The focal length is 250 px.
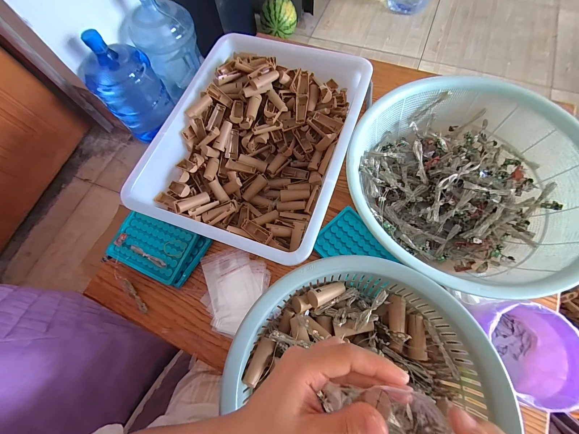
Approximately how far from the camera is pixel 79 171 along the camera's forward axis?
110.2 cm

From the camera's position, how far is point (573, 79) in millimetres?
1111

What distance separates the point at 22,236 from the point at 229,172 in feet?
3.968

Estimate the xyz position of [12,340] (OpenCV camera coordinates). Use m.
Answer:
(-0.300, 0.134, 0.269)

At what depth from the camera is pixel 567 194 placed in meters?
0.348

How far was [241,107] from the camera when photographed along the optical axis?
0.429m

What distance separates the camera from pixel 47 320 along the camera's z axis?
33.5 centimetres

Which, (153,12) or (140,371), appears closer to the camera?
(140,371)

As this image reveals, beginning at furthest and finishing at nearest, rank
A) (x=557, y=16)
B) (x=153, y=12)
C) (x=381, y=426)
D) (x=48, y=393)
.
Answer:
(x=557, y=16), (x=153, y=12), (x=48, y=393), (x=381, y=426)

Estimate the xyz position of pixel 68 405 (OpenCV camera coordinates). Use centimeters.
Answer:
(-28.3, 24.2, 31.7)

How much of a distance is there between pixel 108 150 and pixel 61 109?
0.227m

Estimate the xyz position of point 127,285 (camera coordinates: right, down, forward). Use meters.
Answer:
(-0.270, 0.114, 0.412)

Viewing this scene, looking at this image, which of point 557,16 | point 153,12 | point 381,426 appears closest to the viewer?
point 381,426

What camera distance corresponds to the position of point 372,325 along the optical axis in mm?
308

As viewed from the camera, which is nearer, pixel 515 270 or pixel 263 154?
pixel 515 270

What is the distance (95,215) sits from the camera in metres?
1.105

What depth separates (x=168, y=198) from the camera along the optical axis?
411mm

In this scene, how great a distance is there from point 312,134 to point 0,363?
0.463 m

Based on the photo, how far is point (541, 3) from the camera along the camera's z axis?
127.1 centimetres

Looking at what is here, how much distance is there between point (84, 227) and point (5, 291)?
2.788 feet

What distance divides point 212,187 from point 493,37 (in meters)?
1.613

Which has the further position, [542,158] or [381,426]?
[542,158]

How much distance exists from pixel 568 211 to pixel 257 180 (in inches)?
17.77
